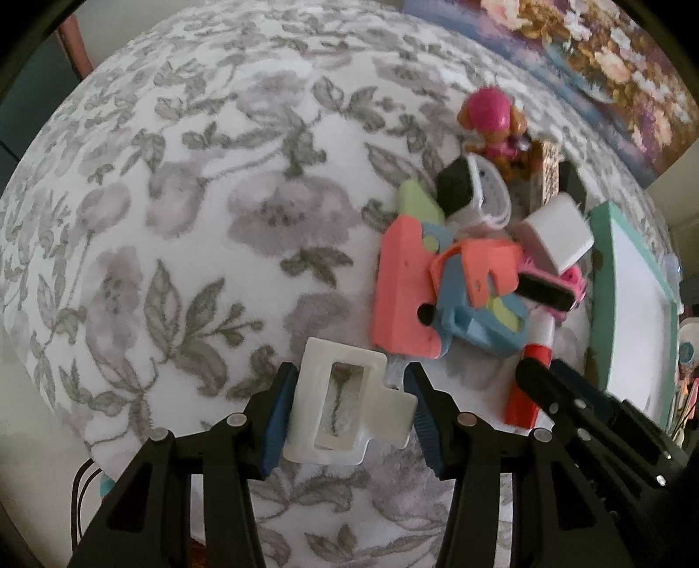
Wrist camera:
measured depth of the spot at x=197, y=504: 4.2 in
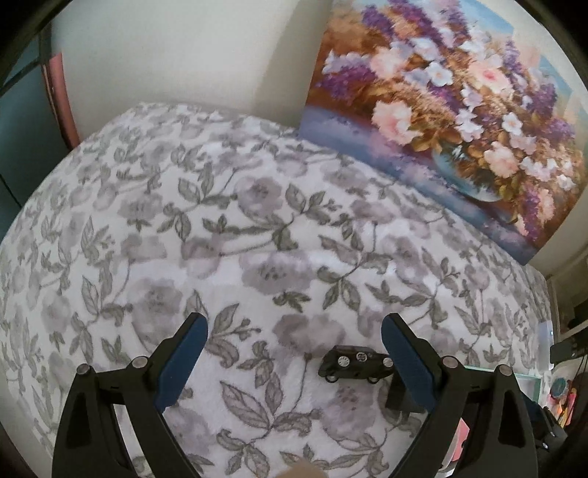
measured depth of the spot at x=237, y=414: 6.1 in
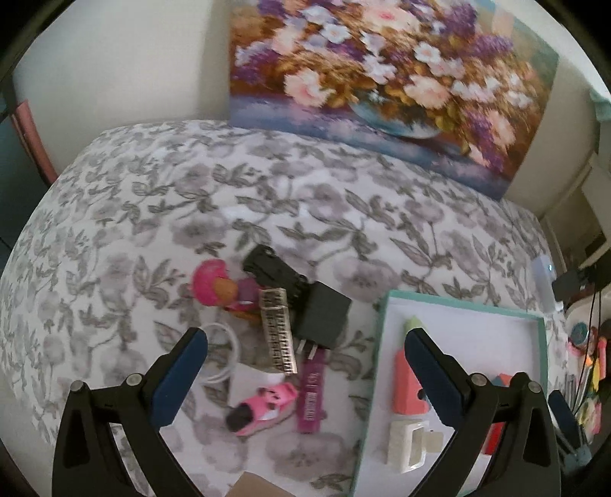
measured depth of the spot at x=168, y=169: 12.8 in
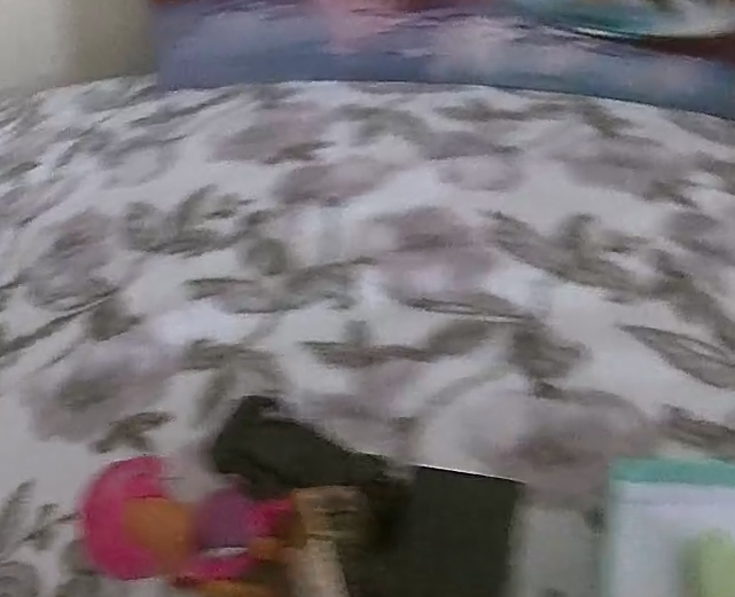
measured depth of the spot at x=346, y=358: 11.8 in
